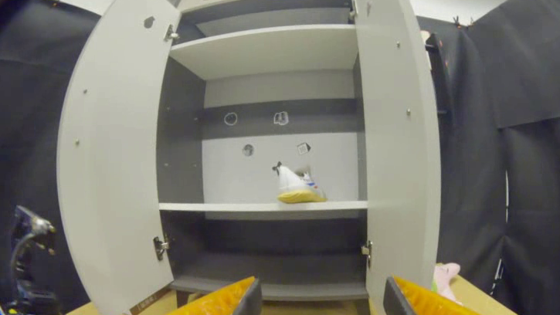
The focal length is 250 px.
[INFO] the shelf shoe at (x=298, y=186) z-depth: 446 millimeters
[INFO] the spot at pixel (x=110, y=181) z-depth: 364 millimeters
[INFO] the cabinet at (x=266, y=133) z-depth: 768 millimeters
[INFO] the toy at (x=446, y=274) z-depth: 547 millimeters
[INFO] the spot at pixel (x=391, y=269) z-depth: 260 millimeters
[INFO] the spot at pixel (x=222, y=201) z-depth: 779 millimeters
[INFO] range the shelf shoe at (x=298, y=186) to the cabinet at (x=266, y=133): 361 millimeters
